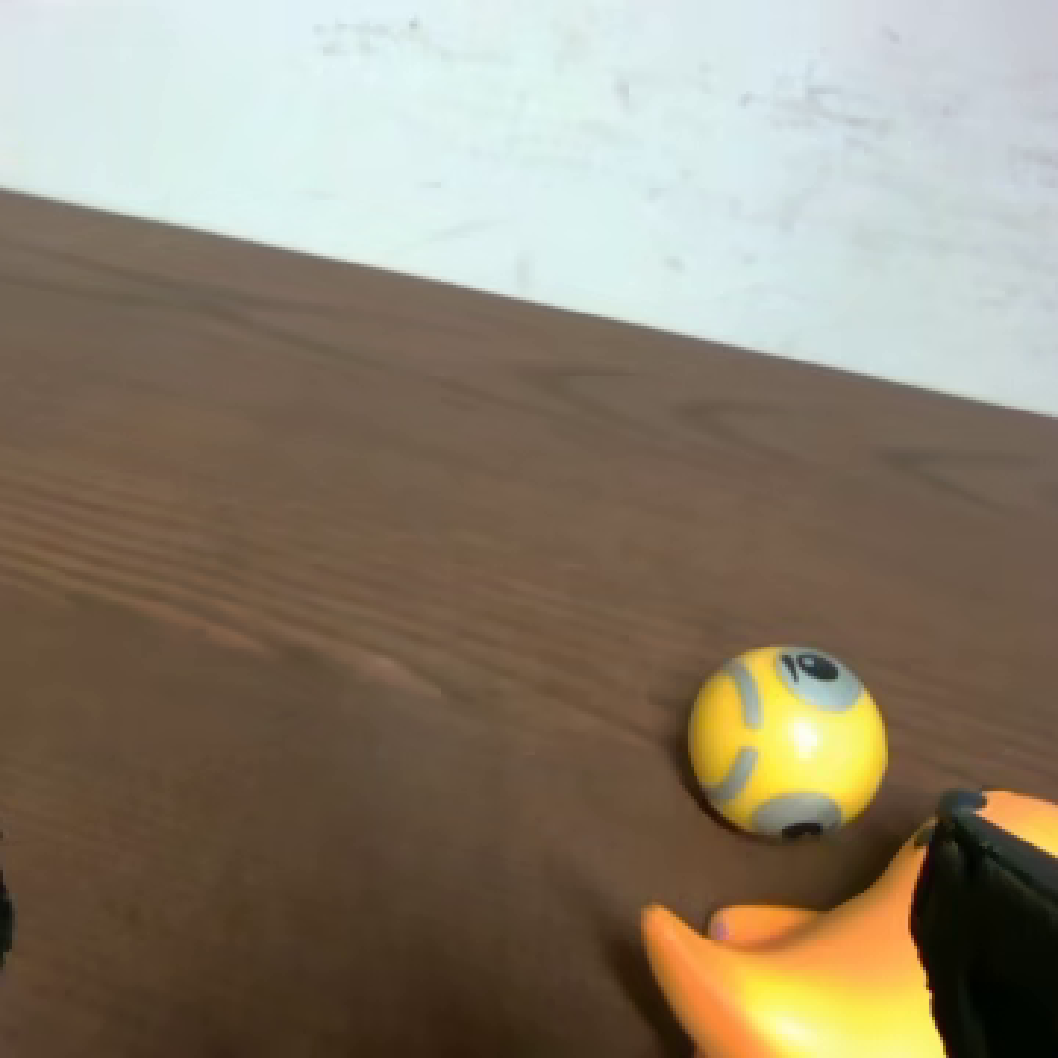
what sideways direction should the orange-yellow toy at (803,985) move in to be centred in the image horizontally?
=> left
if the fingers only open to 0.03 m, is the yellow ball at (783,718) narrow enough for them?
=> Nope
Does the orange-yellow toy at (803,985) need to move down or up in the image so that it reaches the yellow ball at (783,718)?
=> up
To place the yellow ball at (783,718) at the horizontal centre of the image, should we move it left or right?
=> left
